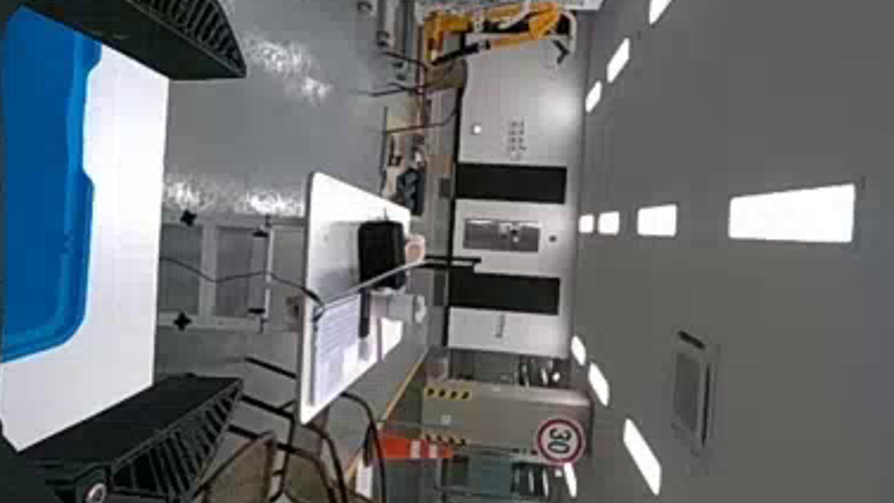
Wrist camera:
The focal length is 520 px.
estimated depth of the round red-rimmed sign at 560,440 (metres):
4.71
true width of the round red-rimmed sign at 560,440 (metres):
0.44
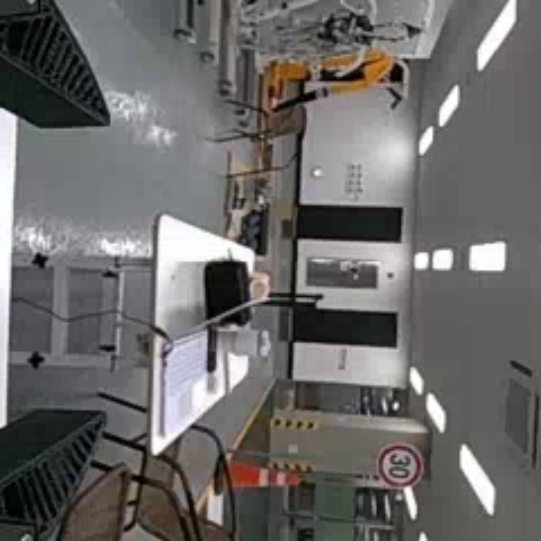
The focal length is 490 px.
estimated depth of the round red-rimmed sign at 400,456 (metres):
4.72
